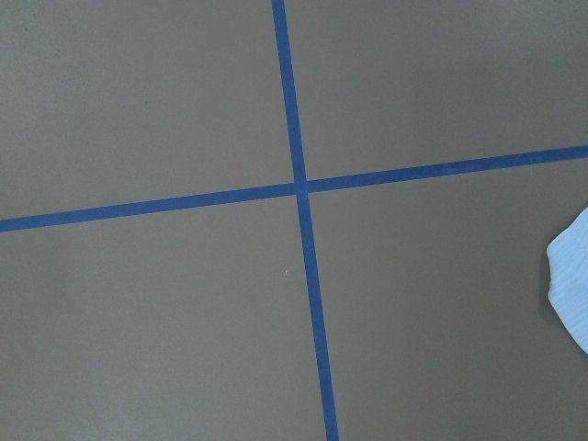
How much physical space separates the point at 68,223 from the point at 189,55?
16.9 cm

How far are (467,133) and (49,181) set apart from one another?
1.120 ft

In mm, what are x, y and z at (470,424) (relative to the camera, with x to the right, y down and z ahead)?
(143, 163, 346)

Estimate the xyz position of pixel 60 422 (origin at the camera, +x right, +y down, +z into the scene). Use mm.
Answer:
(-194, 165, 352)

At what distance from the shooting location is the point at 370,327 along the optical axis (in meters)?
0.35

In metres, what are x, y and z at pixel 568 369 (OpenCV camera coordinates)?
(0.221, 0.119, 0.343)

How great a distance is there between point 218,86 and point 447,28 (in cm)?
19.0

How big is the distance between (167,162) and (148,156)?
16mm

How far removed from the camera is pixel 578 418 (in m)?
0.34

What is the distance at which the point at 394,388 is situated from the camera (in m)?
0.35

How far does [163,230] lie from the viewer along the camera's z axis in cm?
34.8

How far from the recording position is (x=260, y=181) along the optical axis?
0.35 m

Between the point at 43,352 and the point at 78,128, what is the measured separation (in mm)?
187

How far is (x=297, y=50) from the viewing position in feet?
1.13

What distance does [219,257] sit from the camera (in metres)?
0.35

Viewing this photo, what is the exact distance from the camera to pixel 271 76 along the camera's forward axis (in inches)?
13.57

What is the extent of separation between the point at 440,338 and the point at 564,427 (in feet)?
0.41

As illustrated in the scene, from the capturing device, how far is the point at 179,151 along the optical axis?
34.7 centimetres
